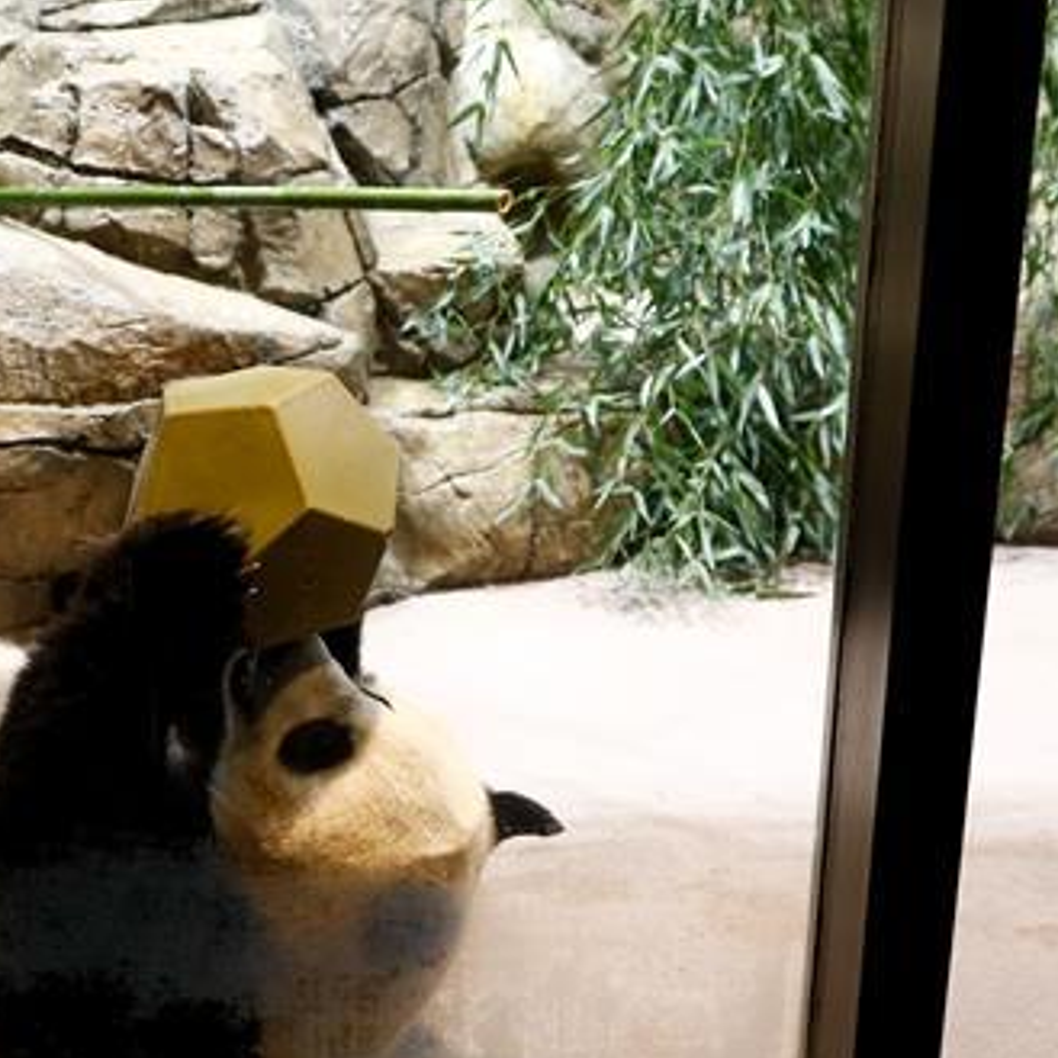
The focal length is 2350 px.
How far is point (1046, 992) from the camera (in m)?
3.283
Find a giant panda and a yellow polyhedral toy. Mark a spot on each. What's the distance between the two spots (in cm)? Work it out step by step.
Giant panda: at (24, 844), depth ~ 301.5 cm
Yellow polyhedral toy: at (281, 487), depth ~ 290.9 cm
Offset across the image ~ 57.0 cm
Depth offset = 301.5 - 290.9 = 10.6 cm
Distance = sqrt(offset across the image**2 + depth offset**2) = sqrt(57.0**2 + 10.6**2) = 58.0 cm
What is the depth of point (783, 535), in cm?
302.3
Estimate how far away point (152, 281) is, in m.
2.974
